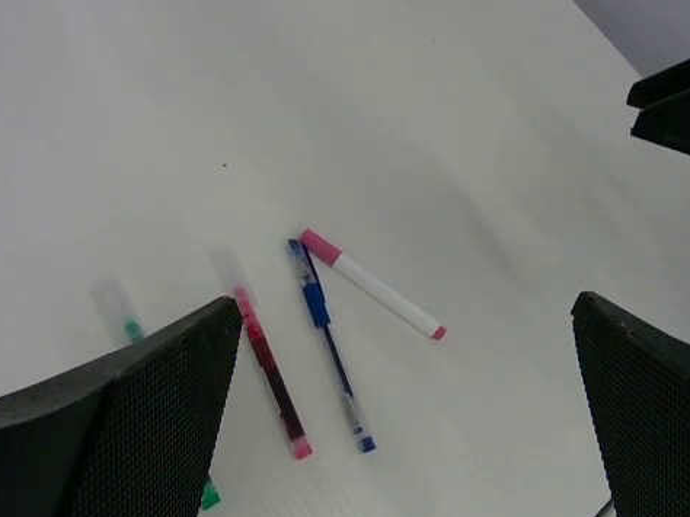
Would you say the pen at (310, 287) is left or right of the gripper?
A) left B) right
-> A
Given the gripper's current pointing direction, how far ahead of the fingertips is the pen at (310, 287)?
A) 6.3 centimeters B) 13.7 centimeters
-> B
